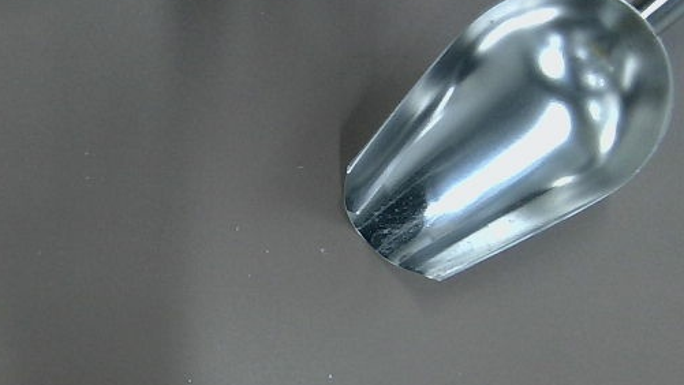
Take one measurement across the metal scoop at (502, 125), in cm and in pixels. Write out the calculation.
Actual span ≈ 15.2 cm
Edge pixels: (345, 208), (660, 43)
Apparent span = sqrt((660 - 345)^2 + (208 - 43)^2) = 356 px
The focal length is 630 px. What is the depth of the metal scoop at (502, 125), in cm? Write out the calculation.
Distance = focal length * actual span / apparent span = 630 * 15.2 / 356 = 26.9 cm
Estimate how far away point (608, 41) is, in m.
0.275
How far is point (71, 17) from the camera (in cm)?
30.5
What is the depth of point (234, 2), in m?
0.305
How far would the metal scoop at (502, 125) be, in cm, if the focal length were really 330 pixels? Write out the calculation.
Distance = focal length * actual span / apparent span = 330 * 15.2 / 356 = 14.1 cm
